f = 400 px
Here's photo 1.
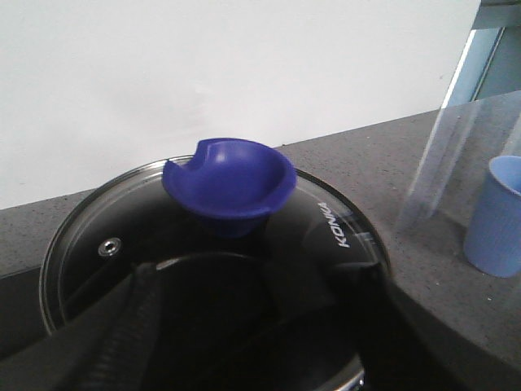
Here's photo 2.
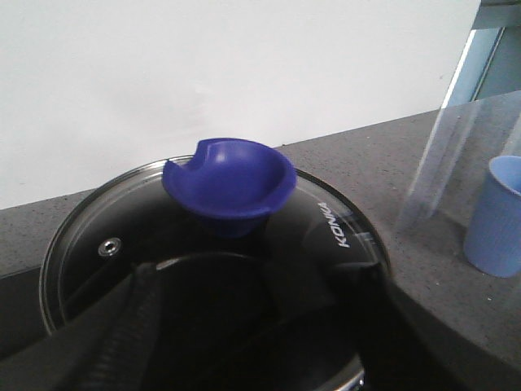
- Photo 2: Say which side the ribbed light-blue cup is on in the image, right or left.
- Right
